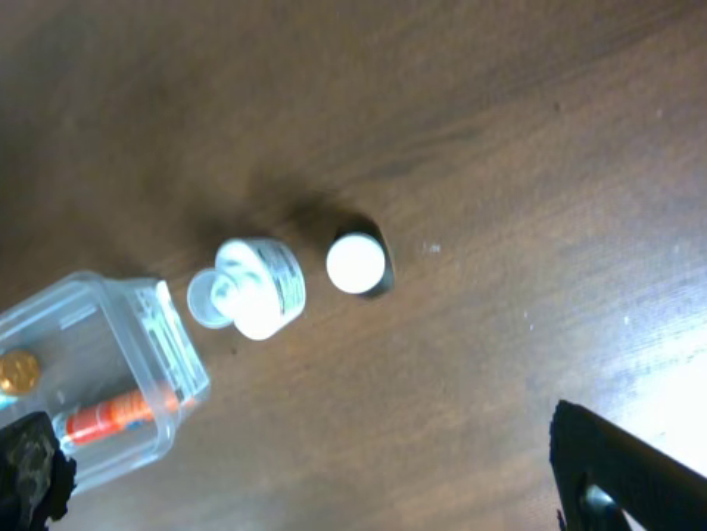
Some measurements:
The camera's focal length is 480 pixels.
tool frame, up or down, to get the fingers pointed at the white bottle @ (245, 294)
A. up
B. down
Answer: B
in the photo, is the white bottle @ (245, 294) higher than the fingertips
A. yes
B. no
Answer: A
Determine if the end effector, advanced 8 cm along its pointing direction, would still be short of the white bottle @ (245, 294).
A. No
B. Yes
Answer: B
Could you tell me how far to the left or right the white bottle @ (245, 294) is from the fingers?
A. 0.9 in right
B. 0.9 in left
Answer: B
